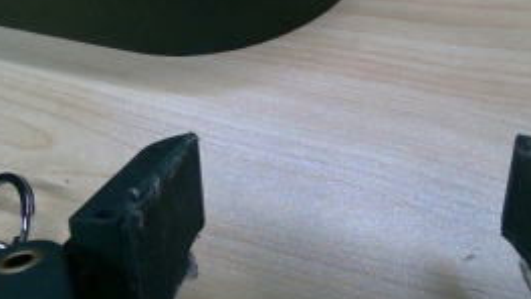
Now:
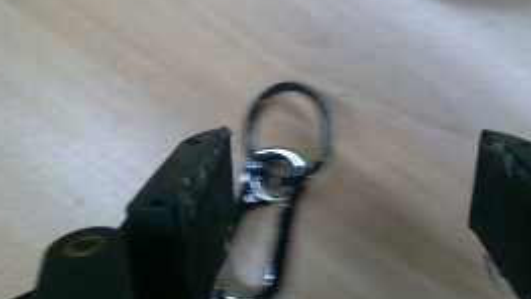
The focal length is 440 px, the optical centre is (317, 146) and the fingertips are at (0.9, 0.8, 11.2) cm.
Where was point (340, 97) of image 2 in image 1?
[59, 183]
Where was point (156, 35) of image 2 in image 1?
out of view
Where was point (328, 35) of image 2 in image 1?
[50, 137]
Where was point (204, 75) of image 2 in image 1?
out of view
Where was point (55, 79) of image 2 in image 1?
out of view
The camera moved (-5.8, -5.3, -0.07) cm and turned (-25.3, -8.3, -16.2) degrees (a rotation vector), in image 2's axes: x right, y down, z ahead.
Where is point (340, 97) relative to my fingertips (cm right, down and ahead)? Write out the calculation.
Same point in image 1: (59, 183)
Lens distortion: small
Corrected for the turn = (59, 183) rotated by (25.3, 8.3, 16.2) degrees = (146, -81)
Parallax in x = 146 - 340 = -194 px
Pixels from centre = 146 - 317 = -171 px
Depth = (focal length * move right - pixels from centre * move ahead) / parallax = (440 * (-5.8) - (-171) * (-0.07)) / (-194) = (-2552 - 11.97) / (-194) = -2563.97 / (-194) = 13.2 cm
Right of the camera = (x - centre x) * depth / focal length = (340 - 317) * 13.2 / 440 = 0.7 cm
Down from the camera = (y - centre y) * depth / focal length = (97 - 146) * 13.2 / 440 = -1.5 cm
Offset = (right, down, depth) - fingertips = (0.7, -1.5, 13.2) - (0.9, 0.8, 11.2) = (-0.2, -2.3, 2.0) cm
Would closing now pinch that exact spot? no
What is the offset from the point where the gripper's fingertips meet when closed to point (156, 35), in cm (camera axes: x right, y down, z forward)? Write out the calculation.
Same point in image 1: out of view, so can't triangulate
Depth by eye ~ 14.0 cm
Right of the camera = (x - centre x) * depth / focal length = (156 - 317) * 14.0 / 440 = -5.1 cm
Down from the camera = (y - centre y) * depth / focal length = (35 - 146) * 14.0 / 440 = -3.5 cm
Offset = (right, down, depth) - fingertips = (-5.1, -3.5, 14.0) - (0.9, 0.8, 11.2) = (-6.0, -4.3, 2.8) cm
Would closing now pinch that exact spot? no
